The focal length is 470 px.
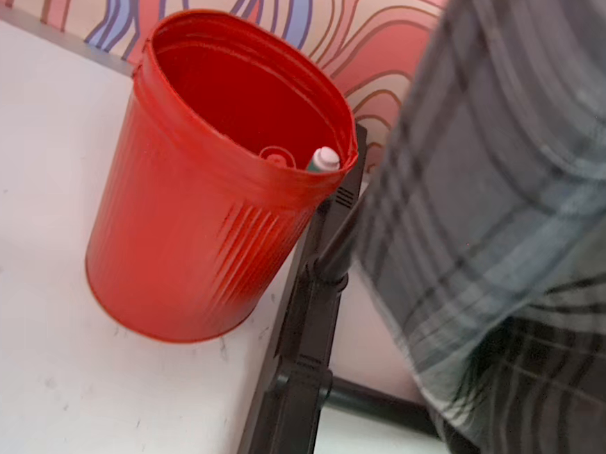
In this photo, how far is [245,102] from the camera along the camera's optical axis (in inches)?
12.23

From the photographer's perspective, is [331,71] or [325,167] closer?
[325,167]

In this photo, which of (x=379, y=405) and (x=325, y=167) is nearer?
(x=325, y=167)

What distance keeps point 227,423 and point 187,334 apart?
56mm

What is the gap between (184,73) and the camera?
0.29m

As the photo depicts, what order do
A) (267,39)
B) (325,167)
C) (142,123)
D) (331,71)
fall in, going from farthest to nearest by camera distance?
1. (331,71)
2. (267,39)
3. (325,167)
4. (142,123)

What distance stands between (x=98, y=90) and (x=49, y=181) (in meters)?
0.10

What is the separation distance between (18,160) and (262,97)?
0.16 m

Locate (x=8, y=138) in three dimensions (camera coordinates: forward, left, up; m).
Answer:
(0.371, 0.177, 0.053)

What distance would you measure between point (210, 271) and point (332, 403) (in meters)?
0.11

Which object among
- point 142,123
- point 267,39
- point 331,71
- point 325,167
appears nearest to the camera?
point 142,123

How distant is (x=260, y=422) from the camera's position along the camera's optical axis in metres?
0.29

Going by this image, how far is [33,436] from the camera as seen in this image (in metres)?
0.27

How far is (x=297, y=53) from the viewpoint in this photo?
29.2 centimetres

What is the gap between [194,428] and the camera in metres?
0.30

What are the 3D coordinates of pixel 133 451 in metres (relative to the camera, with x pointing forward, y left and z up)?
(0.282, 0.081, -0.110)

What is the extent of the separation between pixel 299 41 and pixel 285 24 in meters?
0.02

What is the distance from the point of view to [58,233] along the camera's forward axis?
342mm

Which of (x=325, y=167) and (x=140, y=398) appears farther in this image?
(x=140, y=398)

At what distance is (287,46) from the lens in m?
0.29

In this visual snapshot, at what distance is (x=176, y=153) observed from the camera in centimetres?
23.4

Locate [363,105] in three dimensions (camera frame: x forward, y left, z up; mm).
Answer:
(492, -65, 119)

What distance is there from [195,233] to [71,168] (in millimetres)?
157
